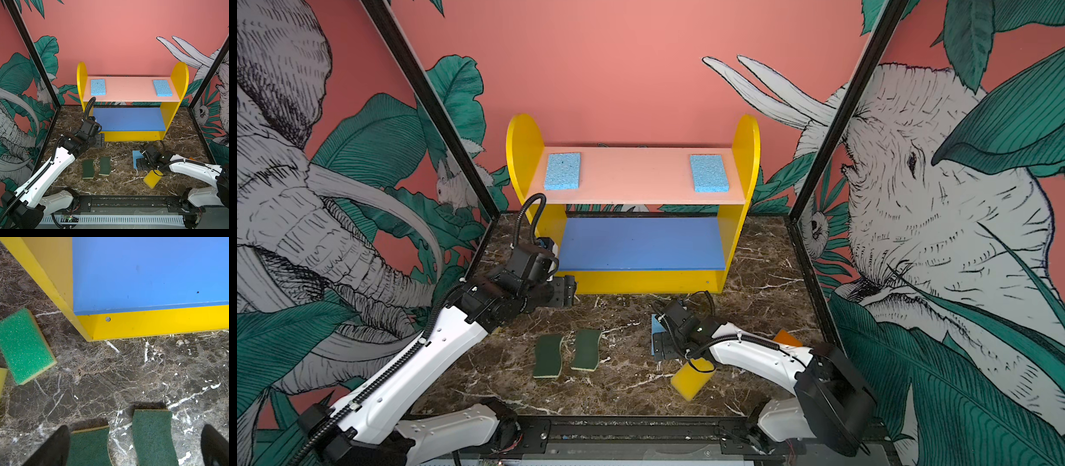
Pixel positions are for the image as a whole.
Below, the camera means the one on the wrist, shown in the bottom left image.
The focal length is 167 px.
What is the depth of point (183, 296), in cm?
20.3
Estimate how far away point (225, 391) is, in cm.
32.5
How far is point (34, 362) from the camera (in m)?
0.295
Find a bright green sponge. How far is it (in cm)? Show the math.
Pixel: (23, 346)
Endpoints: (7, 316), (38, 375)
Apparent size = sqrt((38 - 7)^2 + (375 - 316)^2) = 67 px
Physical size ≈ 11.7 cm
Depth = focal length * physical size / apparent size = 167 * 11.7 / 67 = 29.2 cm
